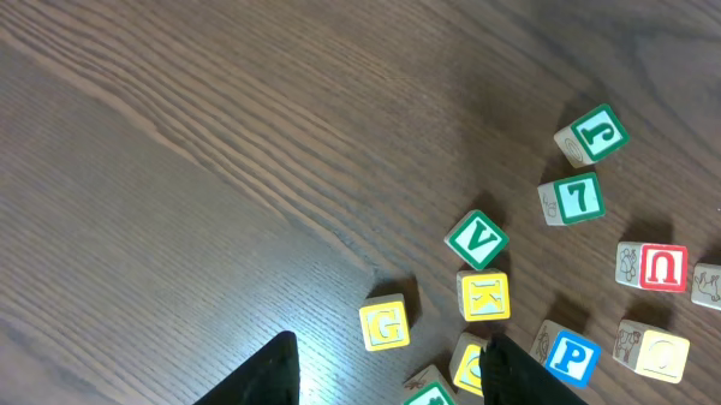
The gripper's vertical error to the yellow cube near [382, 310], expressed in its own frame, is 0.099 m down.
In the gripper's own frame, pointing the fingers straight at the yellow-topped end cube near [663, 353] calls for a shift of 0.182 m right and 0.119 m down.
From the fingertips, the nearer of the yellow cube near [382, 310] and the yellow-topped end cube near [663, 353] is the yellow cube.
